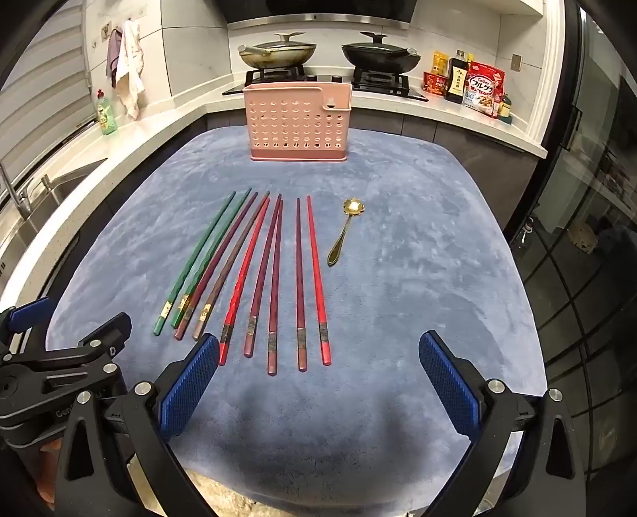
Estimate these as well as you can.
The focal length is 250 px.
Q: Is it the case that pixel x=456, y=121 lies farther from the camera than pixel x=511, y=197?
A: no
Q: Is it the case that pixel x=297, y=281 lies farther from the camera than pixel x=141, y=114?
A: no
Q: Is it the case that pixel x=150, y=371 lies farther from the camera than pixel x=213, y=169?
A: no
